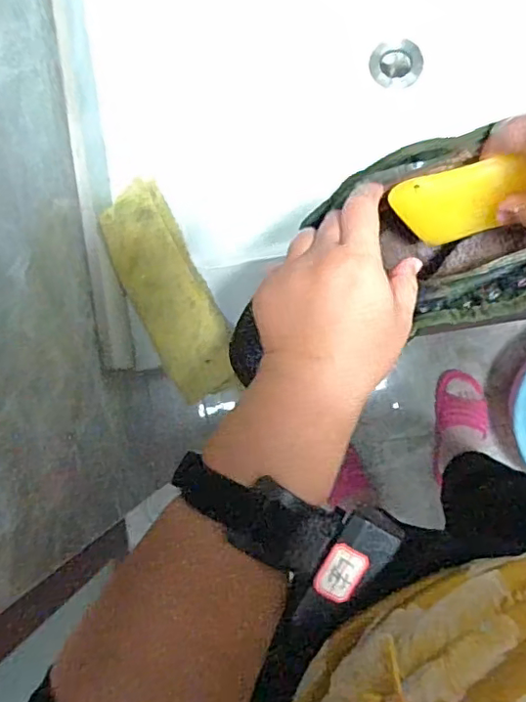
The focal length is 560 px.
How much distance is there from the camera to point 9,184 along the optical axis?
34.2 centimetres

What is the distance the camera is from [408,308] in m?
0.330

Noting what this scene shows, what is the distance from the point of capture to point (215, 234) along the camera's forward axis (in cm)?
57.6

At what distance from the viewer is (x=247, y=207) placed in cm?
60.9

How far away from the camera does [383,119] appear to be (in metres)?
0.649

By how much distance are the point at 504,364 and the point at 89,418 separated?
3.483 ft

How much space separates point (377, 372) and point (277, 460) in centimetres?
7.7

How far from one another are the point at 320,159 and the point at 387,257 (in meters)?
0.252

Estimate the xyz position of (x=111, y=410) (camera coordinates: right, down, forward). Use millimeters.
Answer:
(-119, 47, 440)

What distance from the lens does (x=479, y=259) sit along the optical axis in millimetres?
380

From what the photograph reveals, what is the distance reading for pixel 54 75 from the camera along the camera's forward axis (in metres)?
0.433

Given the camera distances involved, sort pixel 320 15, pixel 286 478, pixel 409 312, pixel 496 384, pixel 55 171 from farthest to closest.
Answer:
pixel 496 384 → pixel 320 15 → pixel 55 171 → pixel 409 312 → pixel 286 478

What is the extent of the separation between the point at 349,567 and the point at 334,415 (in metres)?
0.078

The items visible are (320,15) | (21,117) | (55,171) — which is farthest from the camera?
(320,15)

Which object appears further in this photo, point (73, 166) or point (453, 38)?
point (453, 38)

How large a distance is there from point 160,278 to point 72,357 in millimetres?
118

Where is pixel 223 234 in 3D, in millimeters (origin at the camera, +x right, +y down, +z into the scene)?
(-41, -120, 575)

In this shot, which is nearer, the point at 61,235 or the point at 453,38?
the point at 61,235

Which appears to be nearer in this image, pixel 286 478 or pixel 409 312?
pixel 286 478

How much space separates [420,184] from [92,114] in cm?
30.4

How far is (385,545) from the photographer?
28.9 centimetres

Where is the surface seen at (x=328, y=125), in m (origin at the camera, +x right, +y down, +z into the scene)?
(0.075, -0.259, 0.643)

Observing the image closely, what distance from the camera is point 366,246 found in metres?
0.302
